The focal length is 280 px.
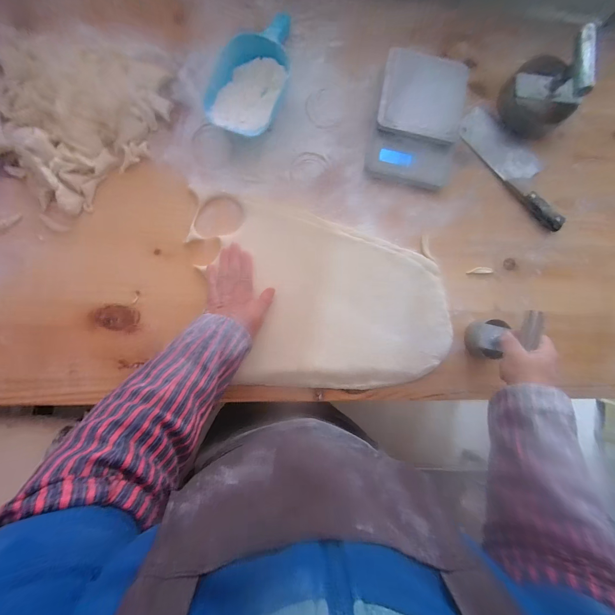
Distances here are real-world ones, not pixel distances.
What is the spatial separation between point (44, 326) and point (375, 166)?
0.642 metres

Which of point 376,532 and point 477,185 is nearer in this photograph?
point 376,532

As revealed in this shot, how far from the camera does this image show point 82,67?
0.463 m

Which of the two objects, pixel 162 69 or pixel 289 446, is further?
pixel 162 69

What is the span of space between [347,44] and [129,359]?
708mm

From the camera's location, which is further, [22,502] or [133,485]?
[133,485]

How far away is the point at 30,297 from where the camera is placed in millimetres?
459

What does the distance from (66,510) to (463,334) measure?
23.25 inches

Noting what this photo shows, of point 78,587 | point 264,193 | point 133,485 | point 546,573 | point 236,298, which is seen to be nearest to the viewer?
point 78,587

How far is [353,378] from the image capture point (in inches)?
19.85

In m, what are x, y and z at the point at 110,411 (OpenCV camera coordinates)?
(-0.201, 0.106, 0.280)

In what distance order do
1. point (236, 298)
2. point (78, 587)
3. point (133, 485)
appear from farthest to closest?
point (236, 298) > point (133, 485) > point (78, 587)

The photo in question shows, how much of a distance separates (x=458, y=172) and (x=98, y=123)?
25.04 inches

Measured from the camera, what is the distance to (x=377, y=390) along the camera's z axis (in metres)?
0.517

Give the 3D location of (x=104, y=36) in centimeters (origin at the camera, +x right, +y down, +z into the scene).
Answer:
(-35.8, -47.8, 48.5)

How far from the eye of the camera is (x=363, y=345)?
19.82 inches

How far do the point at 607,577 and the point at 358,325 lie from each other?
38.8 cm

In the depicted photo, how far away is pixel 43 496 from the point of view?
210mm

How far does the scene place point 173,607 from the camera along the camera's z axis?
5.72 inches

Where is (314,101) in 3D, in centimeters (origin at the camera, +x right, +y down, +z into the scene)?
(1.3, -38.9, 52.0)

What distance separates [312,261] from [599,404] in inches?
70.05

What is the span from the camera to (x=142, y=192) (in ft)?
1.592

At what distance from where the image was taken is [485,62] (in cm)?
55.7
